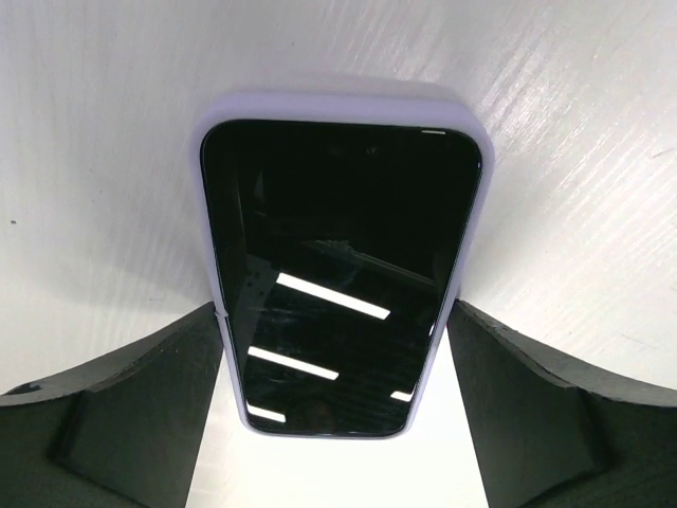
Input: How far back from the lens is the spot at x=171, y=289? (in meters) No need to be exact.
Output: 0.14 m
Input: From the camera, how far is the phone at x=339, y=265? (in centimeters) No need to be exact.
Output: 12 cm
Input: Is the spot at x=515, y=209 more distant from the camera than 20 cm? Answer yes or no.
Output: No
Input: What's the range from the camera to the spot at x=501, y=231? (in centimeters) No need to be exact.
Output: 13 cm
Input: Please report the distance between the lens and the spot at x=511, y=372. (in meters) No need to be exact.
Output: 0.09 m
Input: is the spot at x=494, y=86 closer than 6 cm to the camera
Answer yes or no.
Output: No
